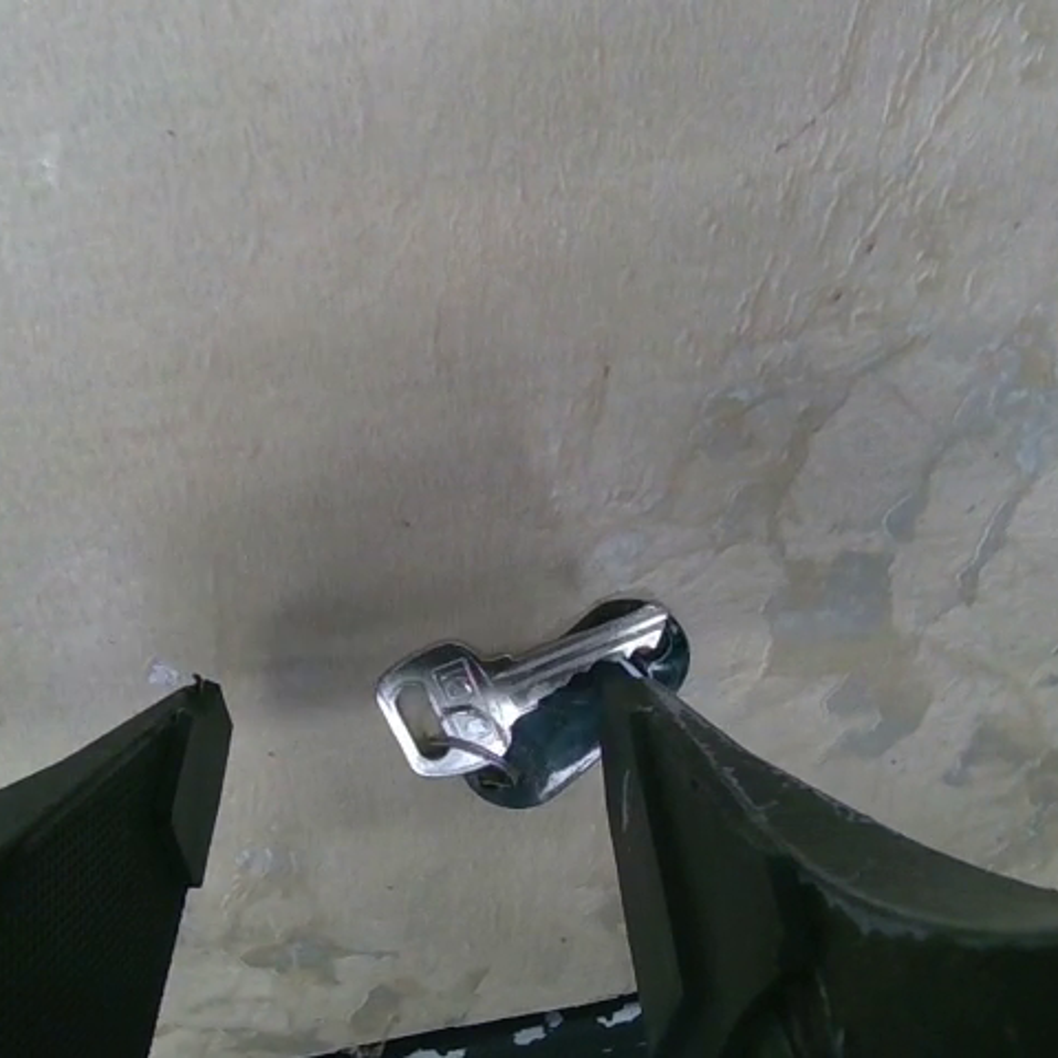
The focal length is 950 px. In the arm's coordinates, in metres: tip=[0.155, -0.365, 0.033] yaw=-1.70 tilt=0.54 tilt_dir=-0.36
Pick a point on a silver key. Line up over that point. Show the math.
Silver key: at (452, 695)
Spot straight below the gripper: (408, 637)
Gap right in the picture ≈ 0.008 m
Gap up in the picture ≈ -0.011 m
Picture right, in the arm's axes = (cos(yaw), sin(yaw)) = (cos(-1.70), sin(-1.70)) = (-0.129, -0.992)
Picture up, in the arm's axes = (-sin(yaw), cos(yaw)) = (0.992, -0.129)
Move = gap right · picture right + gap up · picture up = 0.008 · (-0.129, -0.992) + (-0.011) · (0.992, -0.129) = (-0.012, -0.007) m
New position = tip + move = (0.155, -0.365) + (-0.012, -0.007) = (0.143, -0.372) m
Distance to move = √((-0.012)² + (-0.007)²) = 0.014 m
Already lined up (within 0.02 m)? 0.014 < 0.02, so yes
